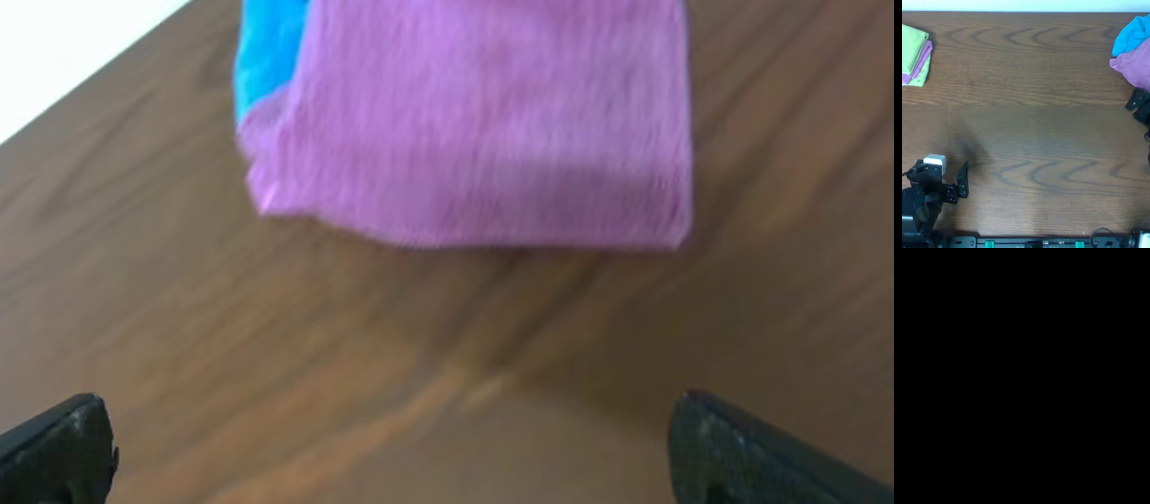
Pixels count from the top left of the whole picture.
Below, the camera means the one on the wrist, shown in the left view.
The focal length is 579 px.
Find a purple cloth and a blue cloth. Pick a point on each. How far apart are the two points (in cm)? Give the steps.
Purple cloth: pixel (485, 95), depth: about 24.4 cm
Blue cloth: pixel (278, 16), depth: about 30.6 cm
Gap across the image: about 11.4 cm
Depth gap = 30.6 - 24.4 = 6.2 cm
Total distance = sqrt(gap across the image^2 + depth gap^2) = sqrt(11.4^2 + 6.2^2) = 13.0 cm
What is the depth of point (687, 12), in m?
0.24
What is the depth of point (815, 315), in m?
0.18
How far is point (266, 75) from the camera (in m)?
0.29
